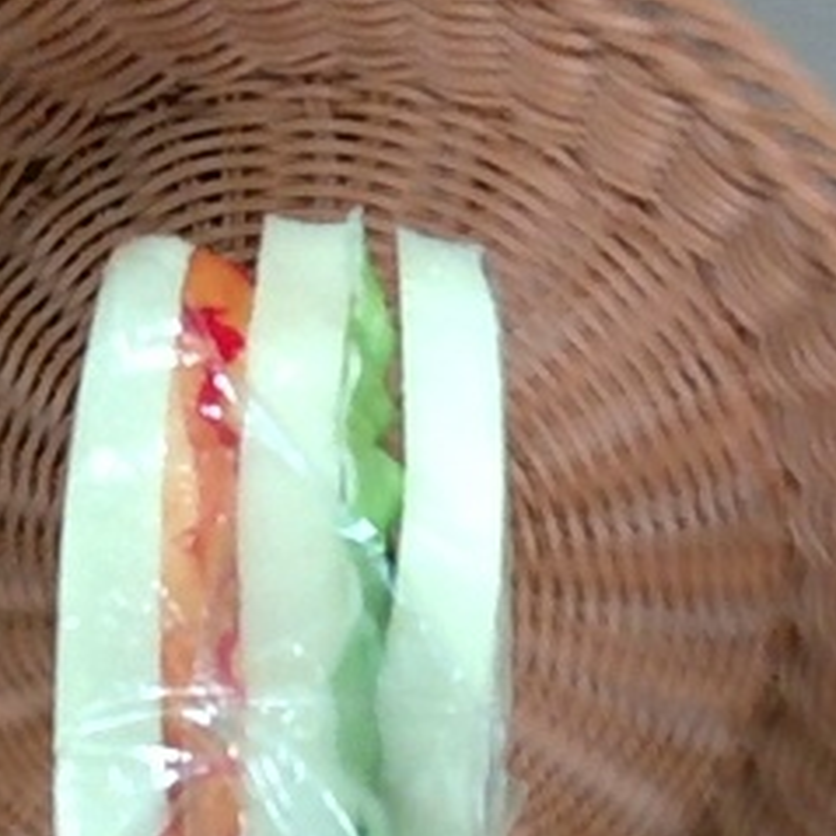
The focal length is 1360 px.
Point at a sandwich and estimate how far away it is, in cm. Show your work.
Position in the image: (271, 739)
Edges: (54, 757), (501, 757)
Size in the image = 501 - 54 = 447 px
Physical size ≈ 3.9 cm
Distance = focal length · physical size / size in the image = 1360 · 3.9 / 447 = 11.9 cm
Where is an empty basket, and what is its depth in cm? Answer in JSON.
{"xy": [753, 320], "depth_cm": 28.7}
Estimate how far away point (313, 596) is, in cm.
11.9
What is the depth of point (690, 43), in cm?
24.5
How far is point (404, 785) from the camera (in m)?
0.119
